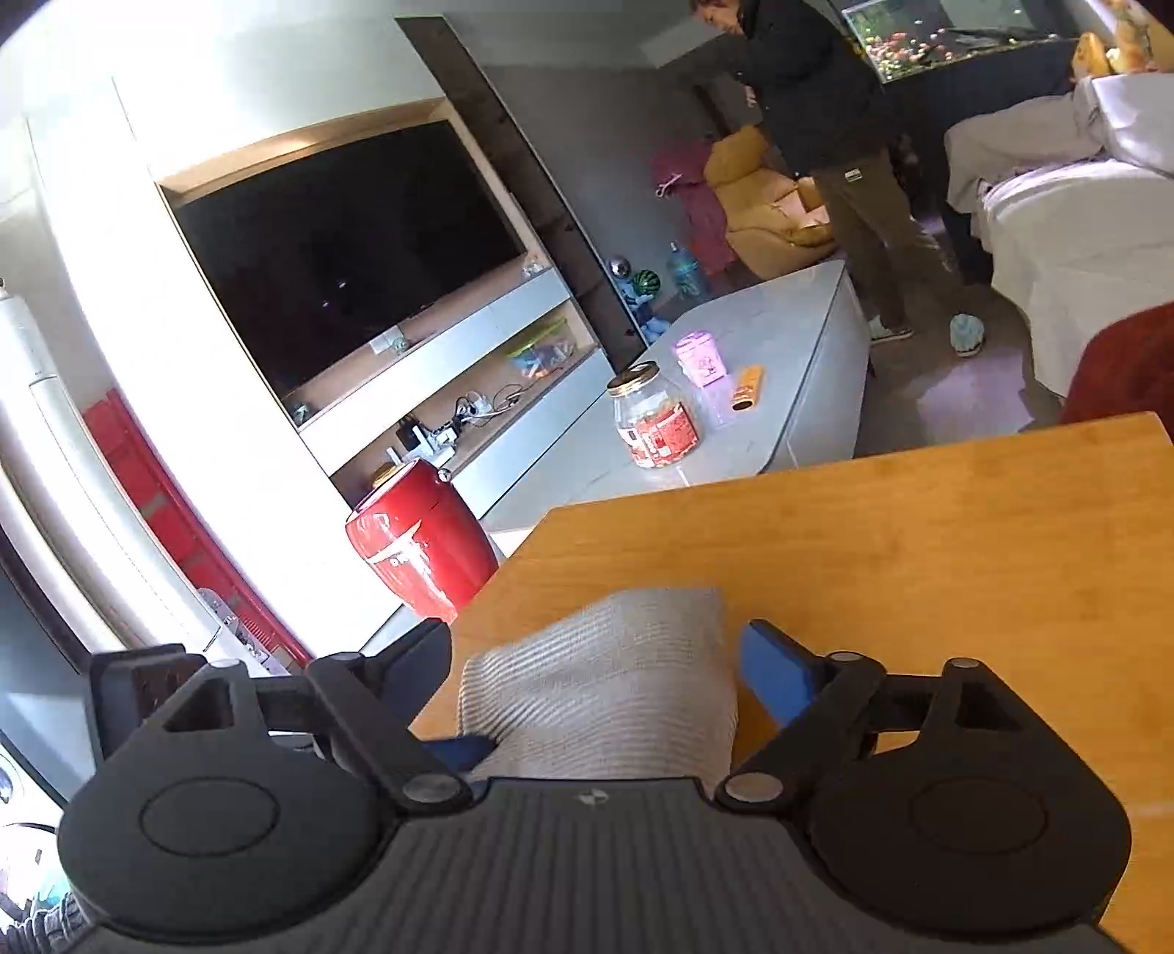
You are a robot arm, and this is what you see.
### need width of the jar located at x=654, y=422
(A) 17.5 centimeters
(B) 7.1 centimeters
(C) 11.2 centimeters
C

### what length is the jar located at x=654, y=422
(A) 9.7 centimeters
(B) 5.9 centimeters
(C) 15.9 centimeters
C

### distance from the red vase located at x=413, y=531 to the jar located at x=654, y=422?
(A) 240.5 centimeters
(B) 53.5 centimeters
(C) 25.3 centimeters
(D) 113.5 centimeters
B

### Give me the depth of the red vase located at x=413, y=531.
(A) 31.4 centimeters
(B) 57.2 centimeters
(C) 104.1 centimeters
C

